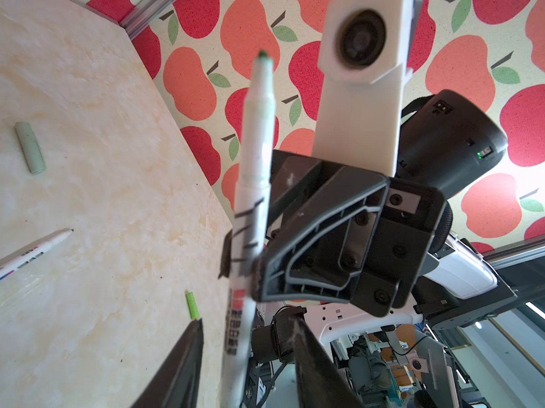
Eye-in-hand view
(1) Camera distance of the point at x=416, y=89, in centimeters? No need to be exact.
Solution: 61 cm.
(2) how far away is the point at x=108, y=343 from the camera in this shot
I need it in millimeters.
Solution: 242 mm.
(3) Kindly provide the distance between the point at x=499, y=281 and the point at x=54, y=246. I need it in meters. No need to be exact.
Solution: 0.60 m.
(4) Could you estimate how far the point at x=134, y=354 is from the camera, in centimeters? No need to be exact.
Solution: 27 cm.
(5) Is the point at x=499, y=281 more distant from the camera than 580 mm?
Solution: No.
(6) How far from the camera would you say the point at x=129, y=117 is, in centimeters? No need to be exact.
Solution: 42 cm.
